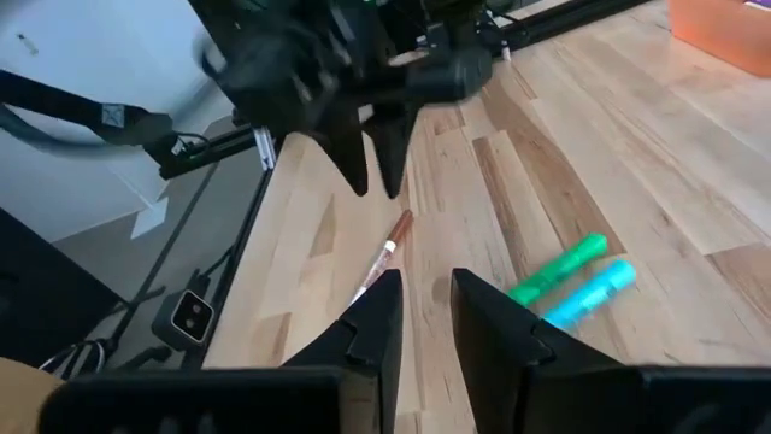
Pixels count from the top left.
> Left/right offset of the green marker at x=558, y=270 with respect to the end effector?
Right: 12.1 cm.
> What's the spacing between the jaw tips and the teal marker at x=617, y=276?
Around 24.1 cm.
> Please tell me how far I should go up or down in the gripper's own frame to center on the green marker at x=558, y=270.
Down: 9.3 cm.
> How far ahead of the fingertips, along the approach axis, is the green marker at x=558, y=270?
Around 18.1 cm.
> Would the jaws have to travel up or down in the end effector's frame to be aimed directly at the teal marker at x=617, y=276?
Down.
